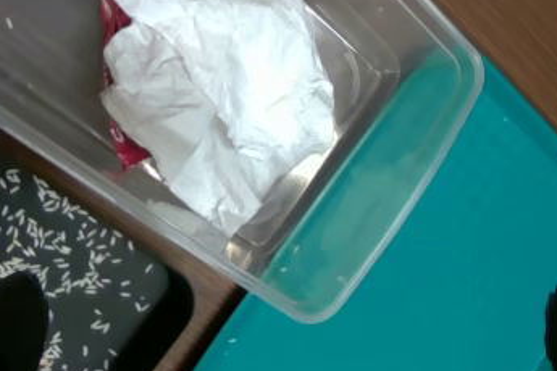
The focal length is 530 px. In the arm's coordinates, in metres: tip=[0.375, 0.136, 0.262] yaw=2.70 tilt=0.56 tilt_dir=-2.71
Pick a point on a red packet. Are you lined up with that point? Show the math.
Red packet: at (115, 131)
Spot straight below the gripper: (152, 160)
Offset right in the picture ≈ -0.019 m
Offset up in the picture ≈ 0.017 m
Picture right, in the arm's axes = (cos(yaw), sin(yaw)) = (cos(2.70), sin(2.70)) = (-0.904, 0.427)
Picture up, in the arm's axes = (-sin(yaw), cos(yaw)) = (-0.427, -0.904)
Move = offset right × picture right + offset up × picture up = -0.019 × (-0.904, 0.427) + 0.017 × (-0.427, -0.904) = (0.010, -0.023) m
Target = tip + move = (0.375, 0.136) + (0.010, -0.023) = (0.385, 0.113) m
Distance to move = √(0.010² + (-0.023)²) = 0.025 m
Lined up (within 0.02 m)? 0.025 ≥ 0.02, so no
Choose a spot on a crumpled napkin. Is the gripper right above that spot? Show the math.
Crumpled napkin: at (217, 58)
Spot straight below the gripper: (152, 160)
Offset right in the picture ≈ 0.036 m
Offset up in the picture ≈ 0.058 m
Picture right, in the arm's axes = (cos(yaw), sin(yaw)) = (cos(2.70), sin(2.70)) = (-0.904, 0.427)
Picture up, in the arm's axes = (-sin(yaw), cos(yaw)) = (-0.427, -0.904)
Move = offset right × picture right + offset up × picture up = 0.036 × (-0.904, 0.427) + 0.058 × (-0.427, -0.904) = (-0.057, -0.037) m
Target = tip + move = (0.375, 0.136) + (-0.057, -0.037) = (0.318, 0.099) m
Distance to move = √((-0.057)² + (-0.037)²) = 0.068 m
Lined up (within 0.02 m)? 0.068 ≥ 0.02, so no
